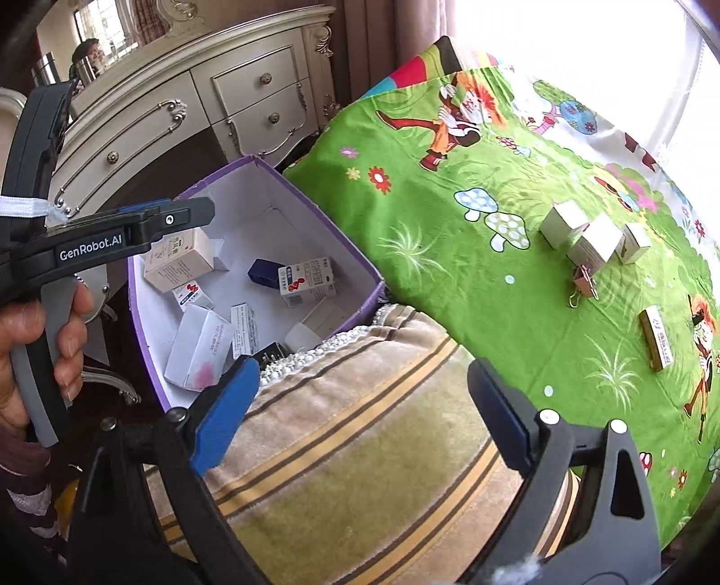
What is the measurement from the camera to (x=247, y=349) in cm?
29.9

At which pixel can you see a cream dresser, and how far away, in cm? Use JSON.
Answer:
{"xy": [252, 94], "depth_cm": 47.8}

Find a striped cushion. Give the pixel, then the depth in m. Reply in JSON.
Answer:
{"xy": [360, 432], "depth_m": 0.120}

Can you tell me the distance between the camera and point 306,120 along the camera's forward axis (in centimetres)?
65.1

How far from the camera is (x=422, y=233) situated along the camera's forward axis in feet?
0.898

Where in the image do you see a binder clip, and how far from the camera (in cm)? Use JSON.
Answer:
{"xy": [585, 281], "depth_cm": 21.0}

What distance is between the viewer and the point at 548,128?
0.406 m

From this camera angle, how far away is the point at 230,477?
0.313ft

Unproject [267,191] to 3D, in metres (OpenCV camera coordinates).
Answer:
(-0.160, -0.145, 0.422)

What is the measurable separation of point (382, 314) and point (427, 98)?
1.116 feet

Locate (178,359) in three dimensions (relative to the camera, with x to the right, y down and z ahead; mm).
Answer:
(-190, 82, 229)

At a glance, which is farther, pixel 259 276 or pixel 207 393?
pixel 259 276

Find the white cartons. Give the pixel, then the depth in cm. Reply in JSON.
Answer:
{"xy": [589, 241], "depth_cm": 22.0}

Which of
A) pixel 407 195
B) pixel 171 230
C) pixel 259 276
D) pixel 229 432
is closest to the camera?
pixel 229 432

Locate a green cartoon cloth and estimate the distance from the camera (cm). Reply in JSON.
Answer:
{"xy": [449, 251], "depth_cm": 25.9}

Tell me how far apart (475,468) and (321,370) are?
0.105 metres

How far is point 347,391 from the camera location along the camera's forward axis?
140 millimetres

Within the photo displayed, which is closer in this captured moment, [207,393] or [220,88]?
[207,393]

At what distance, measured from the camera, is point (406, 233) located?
27.3 centimetres

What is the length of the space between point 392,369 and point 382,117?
1.068 feet

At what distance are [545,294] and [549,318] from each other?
25 millimetres

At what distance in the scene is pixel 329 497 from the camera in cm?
9.3
